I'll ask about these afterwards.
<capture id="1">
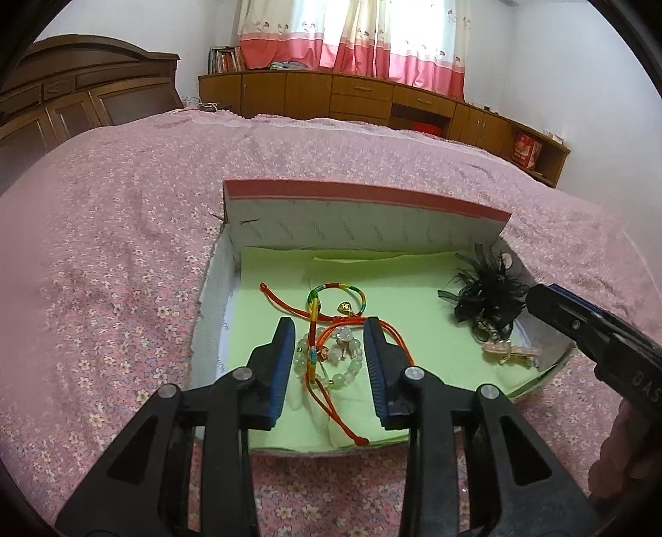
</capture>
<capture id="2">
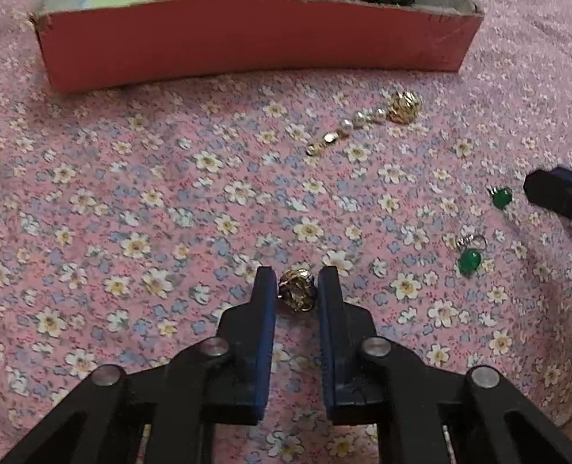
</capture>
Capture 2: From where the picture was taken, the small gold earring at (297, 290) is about 12.0cm away.
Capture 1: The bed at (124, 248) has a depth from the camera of 21.9cm.
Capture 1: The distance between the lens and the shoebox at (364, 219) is 20.4cm.
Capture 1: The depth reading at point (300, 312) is 18.8cm.
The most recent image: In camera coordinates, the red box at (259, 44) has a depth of 15.8cm.
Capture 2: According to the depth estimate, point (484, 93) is 20.9cm from the camera.
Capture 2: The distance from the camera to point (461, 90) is 20.5cm.
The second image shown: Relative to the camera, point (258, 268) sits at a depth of 12.0cm.
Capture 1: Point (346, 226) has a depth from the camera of 20.7cm.
